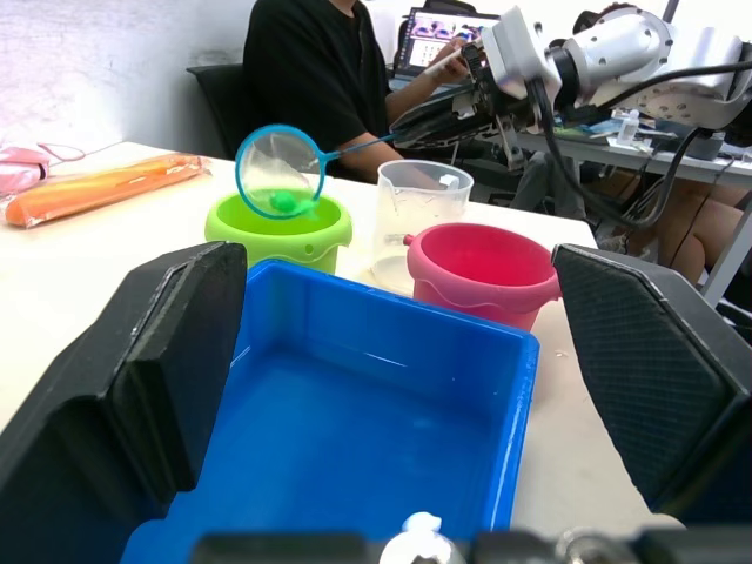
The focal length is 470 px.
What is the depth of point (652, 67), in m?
0.325
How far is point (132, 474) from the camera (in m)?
0.063
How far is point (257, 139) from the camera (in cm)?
37.1
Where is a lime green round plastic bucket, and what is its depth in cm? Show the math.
Location: (303, 240)
Edge pixels: (206, 226), (351, 236)
Apparent size = sqrt((351 - 206)^2 + (236 - 226)^2) = 145 px
Real size: about 10.9 cm
Distance from the camera = focal length * real size / apparent size = 470 * 10.9 / 145 = 35.3 cm
